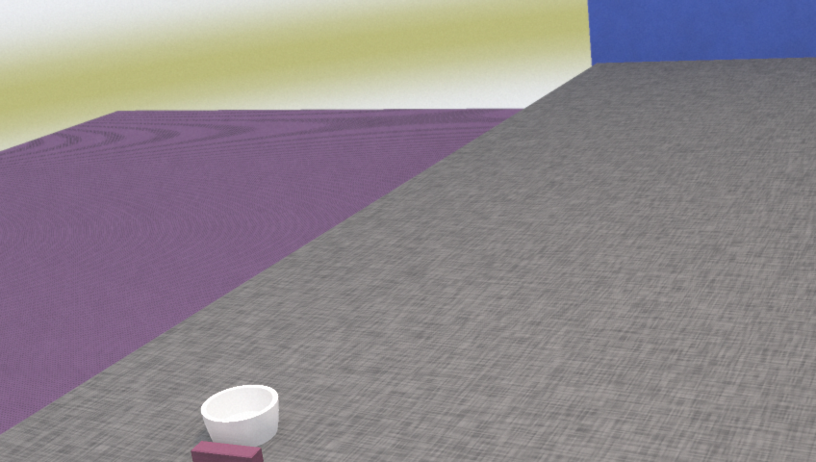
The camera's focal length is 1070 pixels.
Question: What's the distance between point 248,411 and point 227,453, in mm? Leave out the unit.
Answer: 78

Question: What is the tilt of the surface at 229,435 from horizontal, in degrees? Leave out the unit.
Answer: 80

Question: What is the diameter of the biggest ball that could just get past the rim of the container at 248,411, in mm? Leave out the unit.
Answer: 54

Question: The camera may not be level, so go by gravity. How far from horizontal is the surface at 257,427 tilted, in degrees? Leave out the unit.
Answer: 81

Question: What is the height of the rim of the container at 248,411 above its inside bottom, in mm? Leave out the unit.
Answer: 21

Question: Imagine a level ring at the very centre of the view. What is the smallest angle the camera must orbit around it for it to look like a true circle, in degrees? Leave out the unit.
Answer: 72

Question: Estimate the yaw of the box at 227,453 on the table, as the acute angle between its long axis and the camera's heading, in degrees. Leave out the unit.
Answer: 65

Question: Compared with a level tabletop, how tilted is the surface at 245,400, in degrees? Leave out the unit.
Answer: 81

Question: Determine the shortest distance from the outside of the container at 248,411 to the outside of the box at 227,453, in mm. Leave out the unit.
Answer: 8

